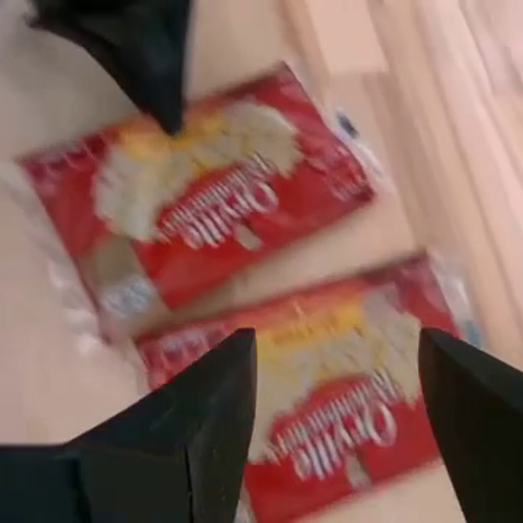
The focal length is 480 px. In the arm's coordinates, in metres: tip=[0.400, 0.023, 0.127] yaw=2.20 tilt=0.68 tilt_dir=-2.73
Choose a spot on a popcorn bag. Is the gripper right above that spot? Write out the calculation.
Popcorn bag: at (164, 209)
Spot straight below the gripper: (279, 380)
Gap right in the image ~ -0.060 m
Gap up in the image ~ 0.081 m
Image right, in the arm's axes = (cos(yaw), sin(yaw)) = (cos(2.20), sin(2.20)) = (-0.589, 0.808)
Image up, in the arm's axes = (-sin(yaw), cos(yaw)) = (-0.808, -0.589)
Move = gap right * image right + gap up * image up = -0.060 * (-0.589, 0.808) + 0.081 * (-0.808, -0.589) = (-0.030, -0.096) m
Target = tip + move = (0.400, 0.023) + (-0.030, -0.096) = (0.370, -0.073) m
Length of the move = sqrt((-0.030)**2 + (-0.096)**2) = 0.101 m
Lined up (within 0.02 m)? 0.101 >= 0.02, so no
